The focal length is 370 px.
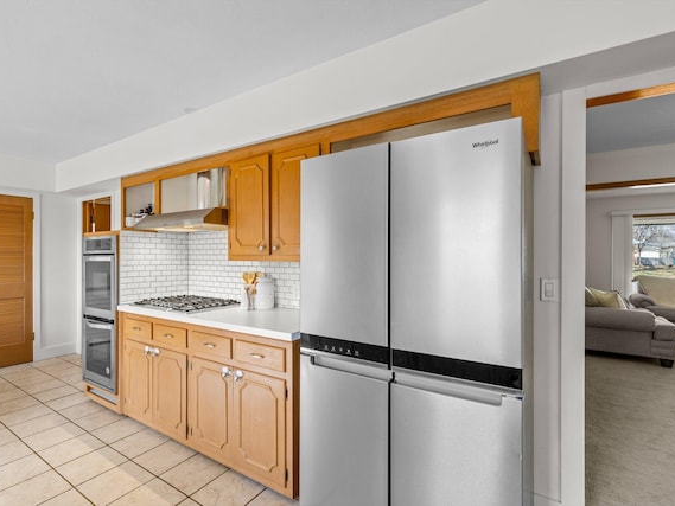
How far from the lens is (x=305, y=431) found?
1.82m

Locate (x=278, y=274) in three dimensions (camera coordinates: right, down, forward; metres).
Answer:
(-0.49, 0.18, 3.03)

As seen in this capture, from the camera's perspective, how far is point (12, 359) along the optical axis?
4447 millimetres

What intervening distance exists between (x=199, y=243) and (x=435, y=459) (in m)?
2.98

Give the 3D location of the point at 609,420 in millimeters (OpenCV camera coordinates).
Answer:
(2278, 1405, 3140)

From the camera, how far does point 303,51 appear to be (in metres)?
2.09

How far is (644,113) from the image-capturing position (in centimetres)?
341

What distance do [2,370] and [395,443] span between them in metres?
5.12

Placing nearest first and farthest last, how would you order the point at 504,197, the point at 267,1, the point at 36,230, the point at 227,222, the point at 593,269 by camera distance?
1. the point at 504,197
2. the point at 267,1
3. the point at 227,222
4. the point at 36,230
5. the point at 593,269

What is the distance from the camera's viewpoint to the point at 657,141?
4.15 m

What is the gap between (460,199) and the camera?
1.40 m

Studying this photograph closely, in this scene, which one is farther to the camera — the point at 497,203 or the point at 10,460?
the point at 10,460

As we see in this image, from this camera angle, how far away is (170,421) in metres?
2.66

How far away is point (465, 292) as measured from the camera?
138cm

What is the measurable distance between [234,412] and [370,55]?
88.2 inches

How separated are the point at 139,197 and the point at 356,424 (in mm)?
3143

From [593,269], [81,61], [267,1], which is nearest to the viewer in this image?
[267,1]

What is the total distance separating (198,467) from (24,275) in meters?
3.88

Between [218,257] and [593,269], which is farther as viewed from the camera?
[593,269]

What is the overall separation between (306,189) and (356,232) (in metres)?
0.38

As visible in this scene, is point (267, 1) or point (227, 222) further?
point (227, 222)

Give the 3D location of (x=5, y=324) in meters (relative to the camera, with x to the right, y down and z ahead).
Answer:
(-4.06, 0.87, 4.38)

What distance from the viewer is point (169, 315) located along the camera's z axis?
2651mm
